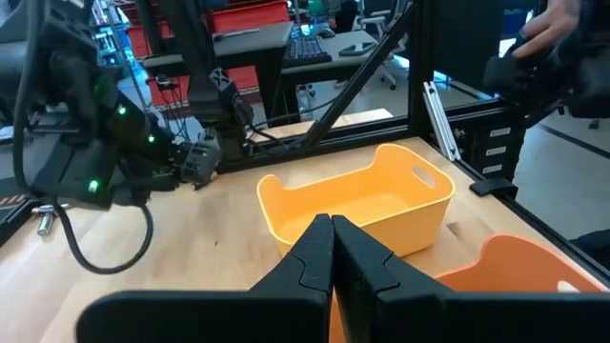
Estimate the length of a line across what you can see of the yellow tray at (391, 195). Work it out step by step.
Physical size ≈ 22.4 cm
Opposite edges: (271, 232), (453, 184)
Apparent size = √((453 - 271)² + (232 - 184)²) = 188 px
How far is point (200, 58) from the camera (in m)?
0.462
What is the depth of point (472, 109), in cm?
63.2
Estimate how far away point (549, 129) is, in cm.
221.3
